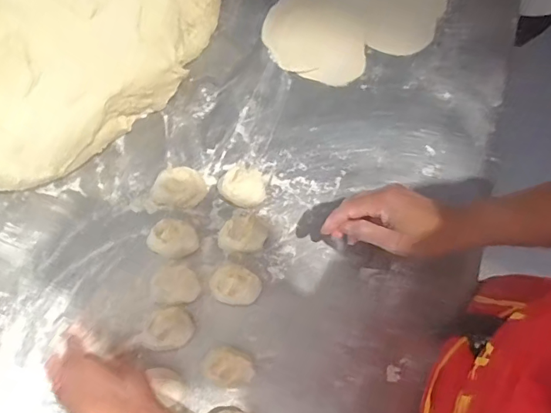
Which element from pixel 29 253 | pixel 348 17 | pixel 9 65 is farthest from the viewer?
pixel 348 17

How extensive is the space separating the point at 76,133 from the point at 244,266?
0.826ft

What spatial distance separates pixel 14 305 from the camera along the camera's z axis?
1.611 ft

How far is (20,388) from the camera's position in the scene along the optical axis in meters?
0.463

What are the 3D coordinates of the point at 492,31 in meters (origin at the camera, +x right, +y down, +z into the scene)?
(0.299, -0.241, 0.648)

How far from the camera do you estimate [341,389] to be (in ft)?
1.626

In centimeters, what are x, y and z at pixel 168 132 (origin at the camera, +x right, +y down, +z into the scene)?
(-14.1, -9.8, 57.2)

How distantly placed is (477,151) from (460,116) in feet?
0.167

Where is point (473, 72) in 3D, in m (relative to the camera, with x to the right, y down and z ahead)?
(0.259, -0.176, 0.611)

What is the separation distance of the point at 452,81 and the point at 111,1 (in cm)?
43.4

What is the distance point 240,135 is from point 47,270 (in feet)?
0.969

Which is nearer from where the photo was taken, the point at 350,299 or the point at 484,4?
the point at 350,299

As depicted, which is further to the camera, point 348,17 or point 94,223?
point 348,17

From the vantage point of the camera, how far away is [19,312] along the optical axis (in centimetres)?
48.9

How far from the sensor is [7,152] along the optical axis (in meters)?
0.475

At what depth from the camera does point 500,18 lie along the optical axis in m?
0.665

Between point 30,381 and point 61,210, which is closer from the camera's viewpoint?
point 30,381

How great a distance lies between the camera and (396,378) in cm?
50.1

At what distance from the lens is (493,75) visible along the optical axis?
62.2cm

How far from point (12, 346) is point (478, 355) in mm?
489

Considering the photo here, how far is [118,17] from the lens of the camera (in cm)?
50.0

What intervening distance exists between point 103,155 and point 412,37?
0.444 meters

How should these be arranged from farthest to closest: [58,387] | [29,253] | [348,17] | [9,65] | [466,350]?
[348,17] > [29,253] > [9,65] > [466,350] > [58,387]
